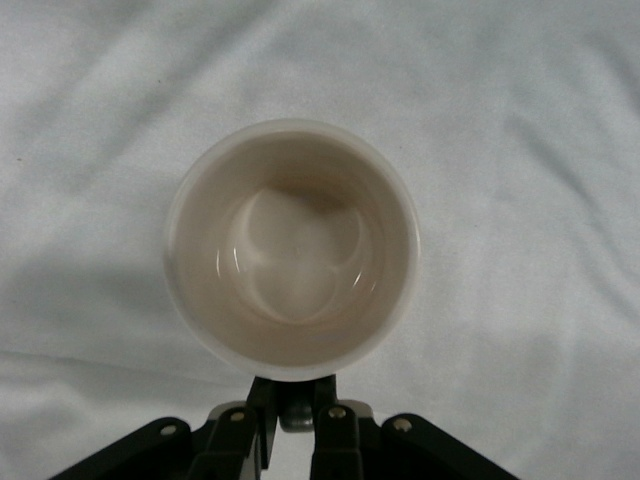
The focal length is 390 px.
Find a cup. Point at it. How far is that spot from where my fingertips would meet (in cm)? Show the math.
Where the fingertips would meet: pixel (296, 382), depth ≈ 16.4 cm
Cup: pixel (292, 239), depth ≈ 20.2 cm
Forward = object depth - fingertip depth = 20.2 - 16.4 = 3.8 cm
Right of the fingertips ≈ -0.5 cm
Down from the fingertips ≈ -6.1 cm
Total distance = sqrt(forward^2 + right^2 + down^2) = sqrt(3.8^2 + (-0.5)^2 + (-6.1)^2) = 7.2 cm
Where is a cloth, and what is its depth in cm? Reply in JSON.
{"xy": [501, 104], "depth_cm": 24.6}
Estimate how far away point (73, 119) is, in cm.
25.0
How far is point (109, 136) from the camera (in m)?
0.249
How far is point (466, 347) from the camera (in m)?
0.237
